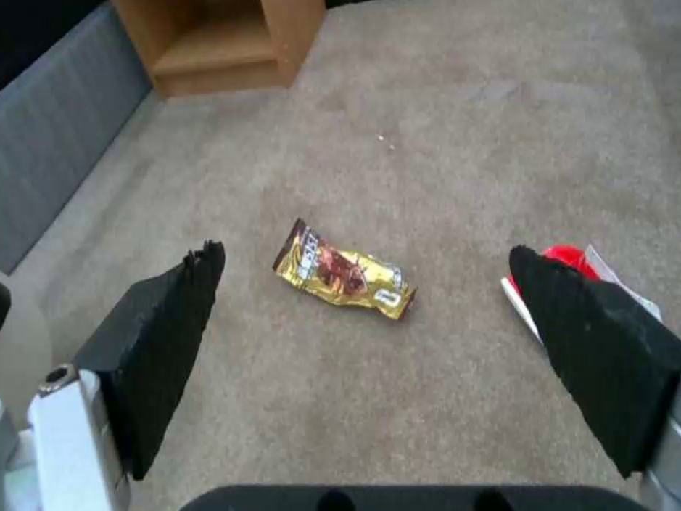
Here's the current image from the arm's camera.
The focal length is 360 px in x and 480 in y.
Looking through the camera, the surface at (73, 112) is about 80.2cm away.
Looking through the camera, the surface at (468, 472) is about 34.2cm away.
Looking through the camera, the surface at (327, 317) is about 47.6cm away.
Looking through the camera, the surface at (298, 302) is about 50.0cm away.
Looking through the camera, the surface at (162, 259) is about 61.9cm away.
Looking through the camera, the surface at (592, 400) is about 8.8cm away.
